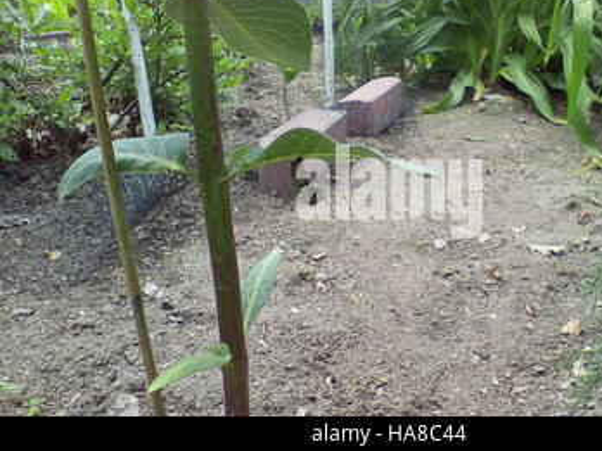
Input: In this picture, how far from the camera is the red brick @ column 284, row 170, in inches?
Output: 60.0 inches
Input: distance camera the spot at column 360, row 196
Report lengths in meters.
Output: 1.543 meters
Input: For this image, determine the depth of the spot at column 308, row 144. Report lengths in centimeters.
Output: 85.5 centimeters
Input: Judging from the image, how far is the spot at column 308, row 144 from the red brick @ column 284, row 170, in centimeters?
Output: 67.5 centimeters
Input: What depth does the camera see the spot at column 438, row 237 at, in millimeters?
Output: 1455 millimeters
